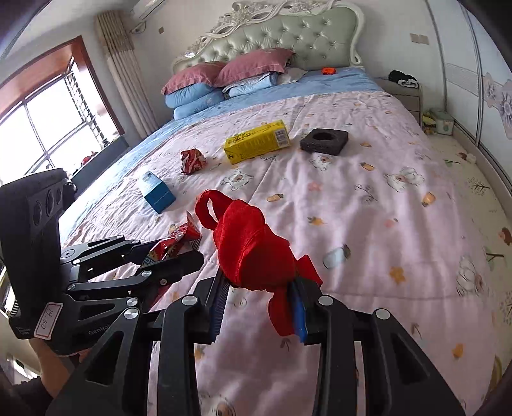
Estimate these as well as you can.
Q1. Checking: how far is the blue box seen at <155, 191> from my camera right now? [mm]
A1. I'd estimate 320 mm.

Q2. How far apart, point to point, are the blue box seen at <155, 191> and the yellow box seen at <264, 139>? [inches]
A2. I get 8.5 in.

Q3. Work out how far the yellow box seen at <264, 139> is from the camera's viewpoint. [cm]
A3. It's about 33.3 cm away.

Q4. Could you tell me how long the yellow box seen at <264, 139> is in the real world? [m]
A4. Best guess, 0.120 m.

